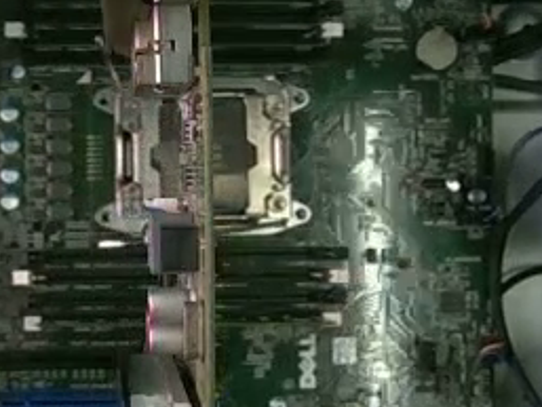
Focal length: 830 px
So how far away from us is the point at [456, 363] in this picture? Tell me briefly.
=> 0.424m from the camera.
How far off is the point at [374, 363] from whoever took this picture? Tell me briefly.
=> 0.416m or so.
The CPU socket near [237, 154] is how far from the camera? Tell me briefly. If something is missing from the image, reply "unknown".
=> Maybe 0.402m.
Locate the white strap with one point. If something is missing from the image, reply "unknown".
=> unknown
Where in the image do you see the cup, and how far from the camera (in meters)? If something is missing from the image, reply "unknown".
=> unknown
